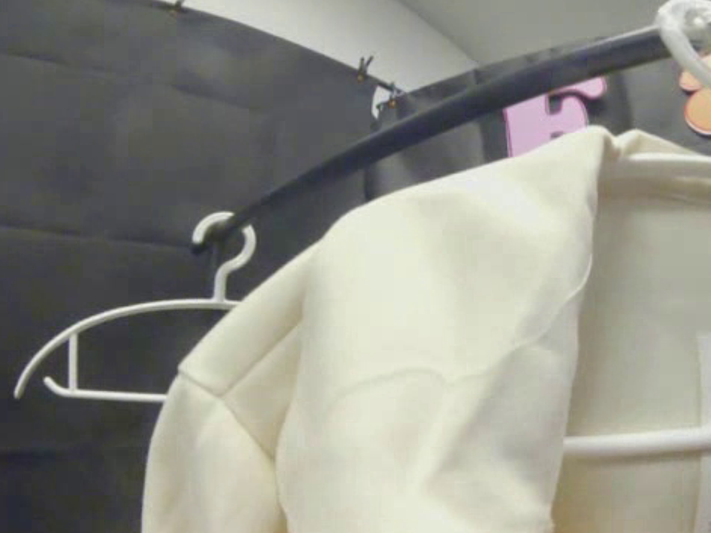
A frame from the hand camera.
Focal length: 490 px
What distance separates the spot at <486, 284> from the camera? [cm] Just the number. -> 10.4
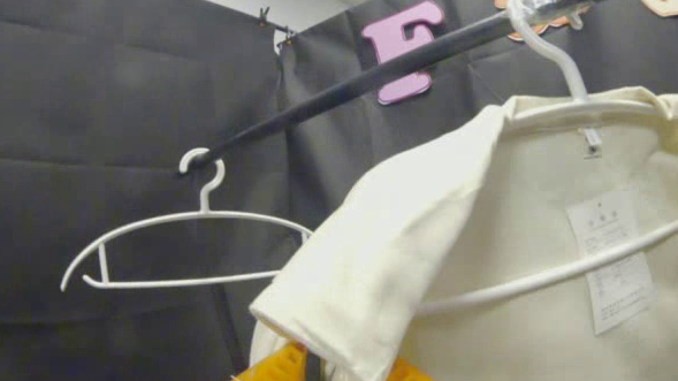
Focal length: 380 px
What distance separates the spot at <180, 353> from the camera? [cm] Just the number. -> 84.9
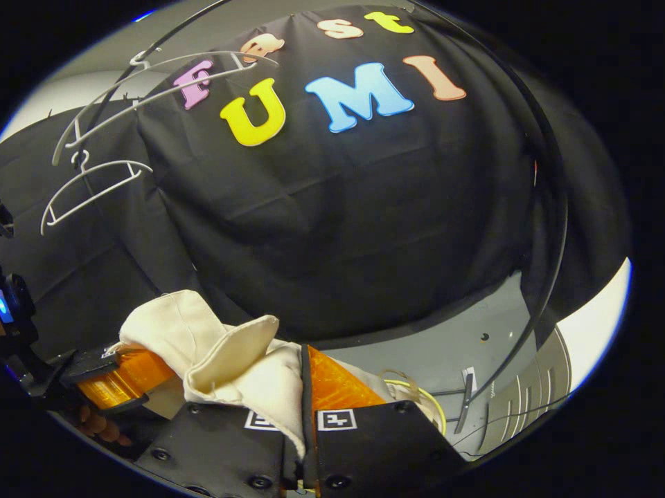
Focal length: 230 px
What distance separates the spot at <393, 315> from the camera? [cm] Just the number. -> 102.7
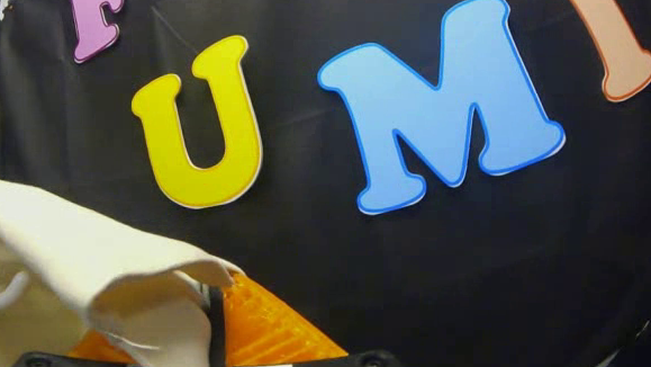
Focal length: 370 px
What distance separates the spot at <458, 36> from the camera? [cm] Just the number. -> 49.0
